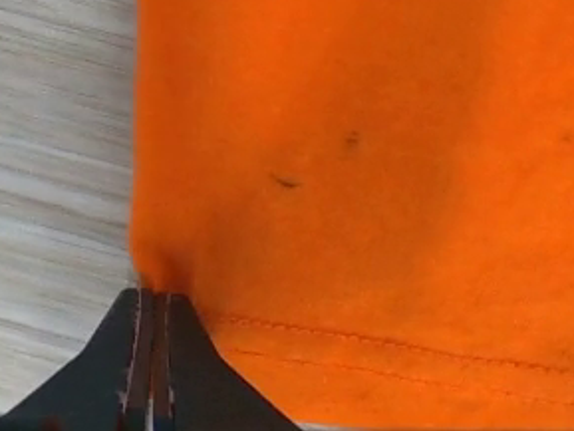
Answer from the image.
The surface at (269, 24) — depth?
a. 74 mm b. 129 mm
b
In this picture, how far from the camera is the surface at (128, 28)?
a. 129 mm b. 282 mm c. 59 mm d. 619 mm
a
Which is further into the scene, the surface at (82, 374) or the surface at (505, 237)?
a. the surface at (82, 374) b. the surface at (505, 237)
b
Which object, the surface at (515, 420) or the surface at (489, 70), has more distance to the camera?
a. the surface at (515, 420) b. the surface at (489, 70)
a
Depth estimate for the surface at (567, 88), please.
a. 75 mm b. 135 mm c. 42 mm d. 241 mm
b
How distant is the surface at (567, 88) from the surface at (505, 237)?
a. 27 mm b. 46 mm c. 16 mm
a
